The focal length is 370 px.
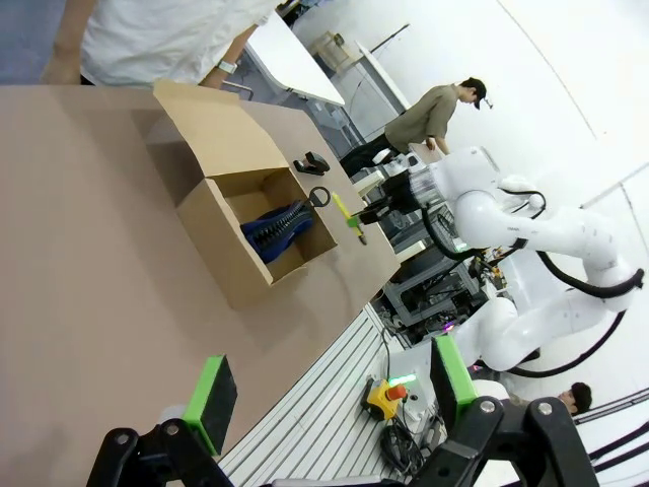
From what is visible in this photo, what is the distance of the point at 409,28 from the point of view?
370.5 cm

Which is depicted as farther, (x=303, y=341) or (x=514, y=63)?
(x=514, y=63)

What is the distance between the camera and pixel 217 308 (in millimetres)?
515

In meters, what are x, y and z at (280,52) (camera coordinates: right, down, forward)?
(-0.172, -0.763, 1.282)

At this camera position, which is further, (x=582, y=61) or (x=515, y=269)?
(x=582, y=61)

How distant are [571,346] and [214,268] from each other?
12.500ft

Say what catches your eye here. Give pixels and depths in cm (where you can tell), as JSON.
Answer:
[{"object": "knife", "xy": [348, 217]}, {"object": "box", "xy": [219, 227], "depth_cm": 51.0}, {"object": "dark pouch", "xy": [273, 227], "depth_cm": 54.5}]

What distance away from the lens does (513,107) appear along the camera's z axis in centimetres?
345.3

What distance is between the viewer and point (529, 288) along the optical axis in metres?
2.365

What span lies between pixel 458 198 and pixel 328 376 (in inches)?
19.52

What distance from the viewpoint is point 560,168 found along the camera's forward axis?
11.106 feet

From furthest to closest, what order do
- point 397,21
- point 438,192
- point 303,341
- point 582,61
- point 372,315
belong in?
point 397,21
point 582,61
point 372,315
point 438,192
point 303,341

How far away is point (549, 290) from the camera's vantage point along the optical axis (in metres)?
2.219

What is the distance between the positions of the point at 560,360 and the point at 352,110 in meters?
3.628

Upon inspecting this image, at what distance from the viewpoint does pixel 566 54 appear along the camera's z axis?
9.794ft

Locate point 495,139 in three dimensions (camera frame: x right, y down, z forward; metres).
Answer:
(1.885, -1.210, 3.648)

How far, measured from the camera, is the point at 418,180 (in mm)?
750

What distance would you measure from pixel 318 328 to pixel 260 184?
0.302 m
